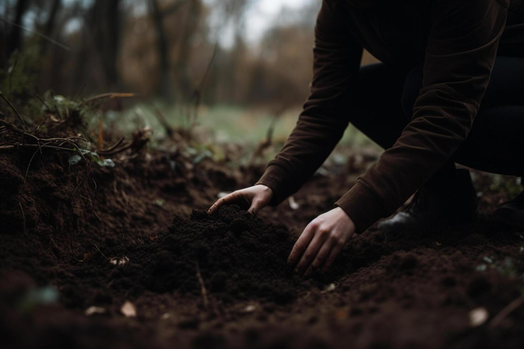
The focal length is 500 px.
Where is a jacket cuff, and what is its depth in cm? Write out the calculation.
Position in the image: (361, 207)
Edges: (350, 189), (373, 224)
Span in the image = √((373 - 350)² + (224 - 189)²) = 42 px
Actual span ≈ 7.9 cm
Depth = focal length × actual span / span in the image = 500 × 7.9 / 42 = 94.0 cm
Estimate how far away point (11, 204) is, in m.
1.040
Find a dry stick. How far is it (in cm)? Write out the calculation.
Position in the image: (200, 87)
Edges: (189, 129), (216, 41)
Span in the image = √((216 - 189)² + (129 - 41)²) = 92 px
Actual span ≈ 35.2 cm
Depth = focal length × actual span / span in the image = 500 × 35.2 / 92 = 191.3 cm
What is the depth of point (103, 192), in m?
1.321
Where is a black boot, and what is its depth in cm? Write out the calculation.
Position in the image: (437, 206)
Edges: (378, 228), (476, 191)
Span in the image = √((476 - 378)² + (228 - 191)²) = 105 px
Actual span ≈ 26.5 cm
Depth = focal length × actual span / span in the image = 500 × 26.5 / 105 = 126.2 cm
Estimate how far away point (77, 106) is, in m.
1.378
